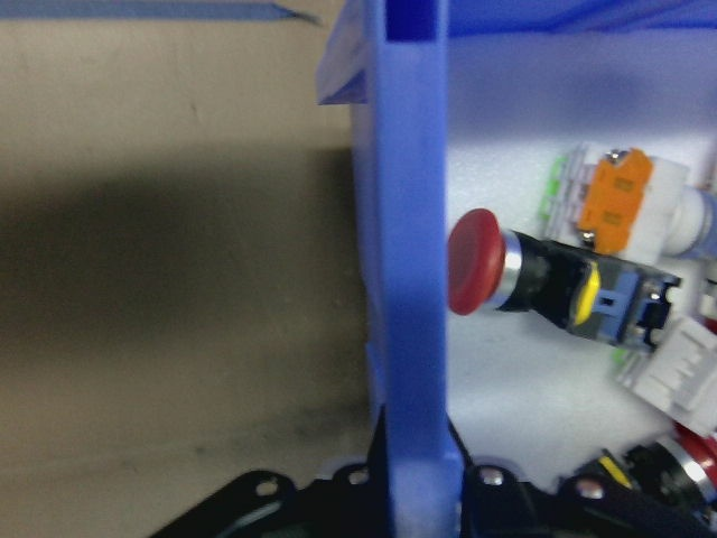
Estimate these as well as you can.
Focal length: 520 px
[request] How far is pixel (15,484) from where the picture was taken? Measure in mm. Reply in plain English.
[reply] Somewhere near 252 millimetres.
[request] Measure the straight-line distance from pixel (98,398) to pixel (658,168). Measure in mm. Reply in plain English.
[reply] Approximately 276 millimetres.
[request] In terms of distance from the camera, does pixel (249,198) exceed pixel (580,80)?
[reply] Yes.
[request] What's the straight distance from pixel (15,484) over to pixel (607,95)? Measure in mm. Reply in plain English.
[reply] Straight line: 331 millimetres.
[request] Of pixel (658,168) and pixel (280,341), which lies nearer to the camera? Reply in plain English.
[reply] I'd say pixel (658,168).
